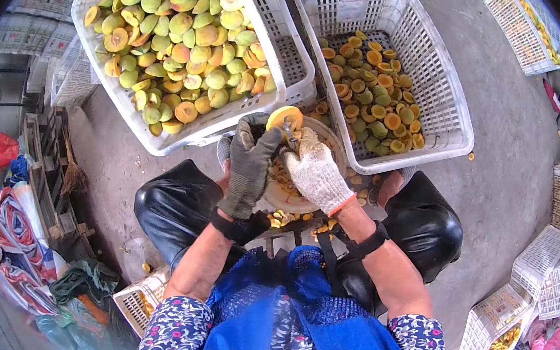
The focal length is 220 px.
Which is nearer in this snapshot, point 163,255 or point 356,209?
point 356,209

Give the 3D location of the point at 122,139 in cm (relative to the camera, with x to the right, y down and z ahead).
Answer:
(-82.8, -21.0, 90.6)

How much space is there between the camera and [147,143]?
439mm

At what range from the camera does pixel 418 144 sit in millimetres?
617

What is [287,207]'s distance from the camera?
575 millimetres

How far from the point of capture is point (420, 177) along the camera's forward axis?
0.475 m

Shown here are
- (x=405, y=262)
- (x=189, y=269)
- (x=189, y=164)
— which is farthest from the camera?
(x=189, y=164)

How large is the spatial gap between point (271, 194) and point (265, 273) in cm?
28.1

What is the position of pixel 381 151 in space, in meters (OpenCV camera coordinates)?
(0.327, -0.082, 0.635)

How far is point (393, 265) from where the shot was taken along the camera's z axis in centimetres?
25.0

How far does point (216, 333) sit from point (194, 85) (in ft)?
1.731

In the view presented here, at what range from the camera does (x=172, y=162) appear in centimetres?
83.8

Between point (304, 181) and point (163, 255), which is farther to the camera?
point (163, 255)

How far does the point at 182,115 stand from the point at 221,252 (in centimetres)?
34.7

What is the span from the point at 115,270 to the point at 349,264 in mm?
1457

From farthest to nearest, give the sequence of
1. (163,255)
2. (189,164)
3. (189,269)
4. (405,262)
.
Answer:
(189,164) > (163,255) > (189,269) > (405,262)

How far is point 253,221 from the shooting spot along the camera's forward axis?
35.6 centimetres

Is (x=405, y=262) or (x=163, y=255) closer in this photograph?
(x=405, y=262)

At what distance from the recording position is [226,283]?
366 mm

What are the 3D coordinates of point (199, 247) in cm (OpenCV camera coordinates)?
(-12.5, 11.0, 30.2)

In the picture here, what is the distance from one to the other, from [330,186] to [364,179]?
502 millimetres

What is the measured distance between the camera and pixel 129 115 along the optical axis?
1.311ft

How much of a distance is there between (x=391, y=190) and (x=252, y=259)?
0.460 m
